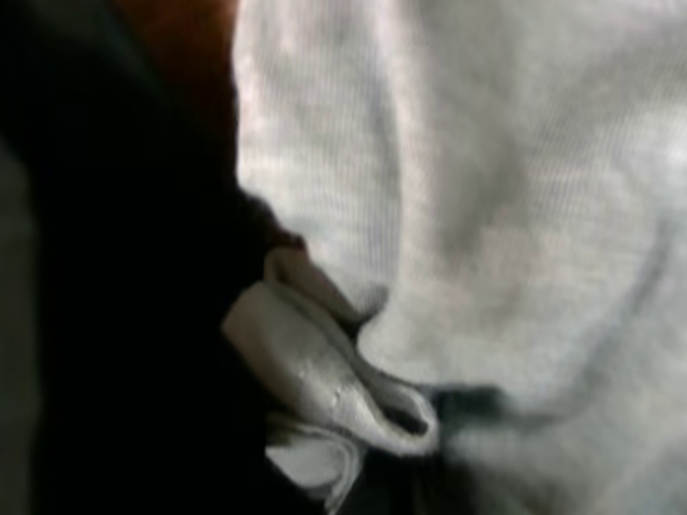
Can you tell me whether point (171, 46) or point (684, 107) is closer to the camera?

point (684, 107)

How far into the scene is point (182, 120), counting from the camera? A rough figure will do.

4 inches

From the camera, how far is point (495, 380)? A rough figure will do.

3 inches

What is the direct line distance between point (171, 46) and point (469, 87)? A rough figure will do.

2 inches

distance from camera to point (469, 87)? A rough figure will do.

3 inches

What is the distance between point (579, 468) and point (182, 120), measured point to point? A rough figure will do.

3 inches

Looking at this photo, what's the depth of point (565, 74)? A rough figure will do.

3 inches

